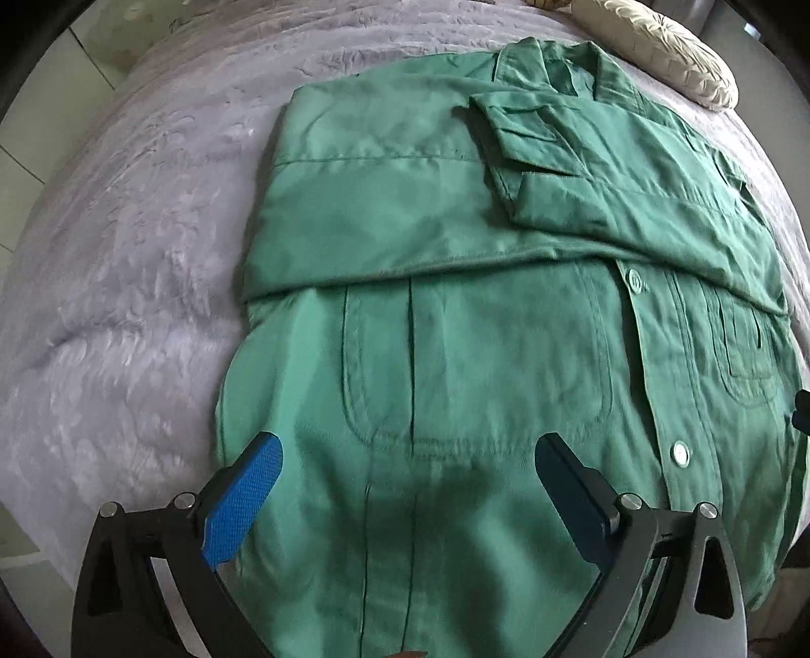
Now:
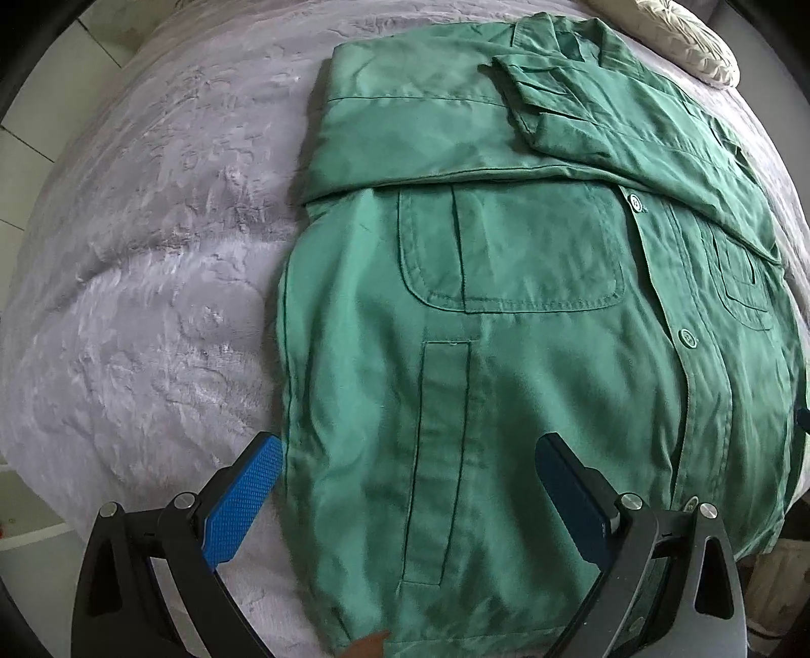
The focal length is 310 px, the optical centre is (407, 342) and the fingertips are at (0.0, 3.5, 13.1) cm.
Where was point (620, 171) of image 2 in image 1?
[618, 243]
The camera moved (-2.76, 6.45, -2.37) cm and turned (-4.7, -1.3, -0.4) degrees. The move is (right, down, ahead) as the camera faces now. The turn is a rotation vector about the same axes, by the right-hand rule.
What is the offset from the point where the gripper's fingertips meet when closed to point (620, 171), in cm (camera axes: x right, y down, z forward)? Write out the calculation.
In image 1: (618, 243)
Lens distortion: too large to triangulate
Depth ≈ 19.3 cm
Right of the camera ≈ 18.7 cm
Down from the camera ≈ -14.9 cm
From the fingertips = (right, down, depth) − fingertips = (18.7, -14.9, 19.3) − (0.0, 3.5, 13.1) = (18.7, -18.4, 6.2) cm
Between the fingers? no
